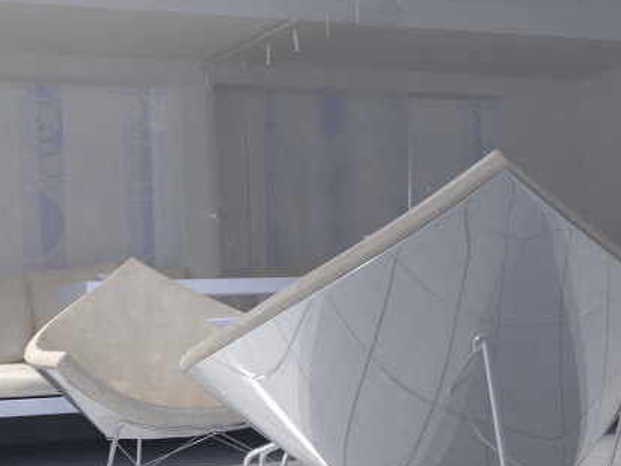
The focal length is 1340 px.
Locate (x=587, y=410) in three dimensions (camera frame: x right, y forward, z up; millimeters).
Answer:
(462, 2294, -299)

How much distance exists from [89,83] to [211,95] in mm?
663

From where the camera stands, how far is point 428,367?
2.17m

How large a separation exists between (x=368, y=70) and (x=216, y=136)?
157cm

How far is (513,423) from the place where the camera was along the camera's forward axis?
2241 mm

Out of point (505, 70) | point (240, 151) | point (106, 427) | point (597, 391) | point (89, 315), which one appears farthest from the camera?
point (505, 70)

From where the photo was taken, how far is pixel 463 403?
220cm

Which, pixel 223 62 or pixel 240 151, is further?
pixel 223 62

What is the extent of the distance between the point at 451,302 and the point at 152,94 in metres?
5.45

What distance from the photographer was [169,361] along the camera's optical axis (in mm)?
4087

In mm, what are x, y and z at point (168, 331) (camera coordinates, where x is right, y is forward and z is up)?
(-445, 4149, -306)

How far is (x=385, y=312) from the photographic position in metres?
2.12

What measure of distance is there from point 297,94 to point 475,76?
84.1 inches

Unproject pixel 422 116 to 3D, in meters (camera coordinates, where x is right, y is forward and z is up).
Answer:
(0.67, 8.20, 0.70)

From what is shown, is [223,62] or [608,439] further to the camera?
[223,62]

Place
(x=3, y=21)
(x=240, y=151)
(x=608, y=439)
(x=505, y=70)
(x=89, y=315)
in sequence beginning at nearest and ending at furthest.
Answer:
1. (x=89, y=315)
2. (x=608, y=439)
3. (x=3, y=21)
4. (x=240, y=151)
5. (x=505, y=70)

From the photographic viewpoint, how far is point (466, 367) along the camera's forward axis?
2168mm

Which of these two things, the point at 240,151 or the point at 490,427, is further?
the point at 240,151

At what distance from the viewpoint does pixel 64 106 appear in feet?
23.4

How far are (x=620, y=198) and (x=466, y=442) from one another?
20.3ft

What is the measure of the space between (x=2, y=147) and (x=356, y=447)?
507cm

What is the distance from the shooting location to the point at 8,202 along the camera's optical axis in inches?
273

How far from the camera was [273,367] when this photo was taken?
2.21m
